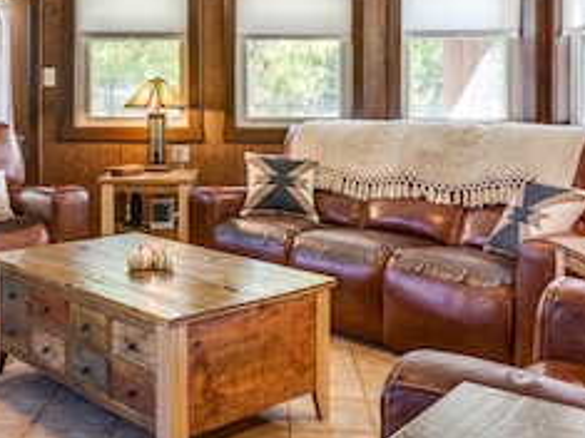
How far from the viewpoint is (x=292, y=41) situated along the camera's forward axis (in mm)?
5012

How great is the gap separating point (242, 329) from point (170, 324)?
32 centimetres

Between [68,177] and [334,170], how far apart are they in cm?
194

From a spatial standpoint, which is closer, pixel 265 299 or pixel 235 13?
pixel 265 299

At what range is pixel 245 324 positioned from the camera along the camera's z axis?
2538 millimetres

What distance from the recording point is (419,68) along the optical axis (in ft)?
16.8

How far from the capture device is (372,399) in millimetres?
3082

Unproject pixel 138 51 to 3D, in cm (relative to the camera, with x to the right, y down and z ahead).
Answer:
(-110, -119, 496)

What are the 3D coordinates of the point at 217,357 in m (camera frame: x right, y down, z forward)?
(-0.26, 0.44, 2.46)

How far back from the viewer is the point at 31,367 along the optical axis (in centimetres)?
300

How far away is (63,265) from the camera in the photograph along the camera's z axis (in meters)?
2.88

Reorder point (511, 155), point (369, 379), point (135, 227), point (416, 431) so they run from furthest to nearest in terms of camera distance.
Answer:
point (135, 227)
point (511, 155)
point (369, 379)
point (416, 431)

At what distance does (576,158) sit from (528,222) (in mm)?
470

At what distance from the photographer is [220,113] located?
498 cm

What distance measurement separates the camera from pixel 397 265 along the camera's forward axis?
3.50 meters

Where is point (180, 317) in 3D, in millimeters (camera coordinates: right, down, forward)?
(-358, 296, 2308)

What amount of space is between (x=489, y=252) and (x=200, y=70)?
2305 mm

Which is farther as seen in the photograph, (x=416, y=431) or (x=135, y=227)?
(x=135, y=227)

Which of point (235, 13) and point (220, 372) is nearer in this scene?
point (220, 372)

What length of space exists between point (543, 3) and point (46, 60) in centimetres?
336

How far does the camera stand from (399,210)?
13.4ft

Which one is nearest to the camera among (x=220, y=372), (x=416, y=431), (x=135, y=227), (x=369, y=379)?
(x=416, y=431)

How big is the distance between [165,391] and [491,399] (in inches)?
45.8
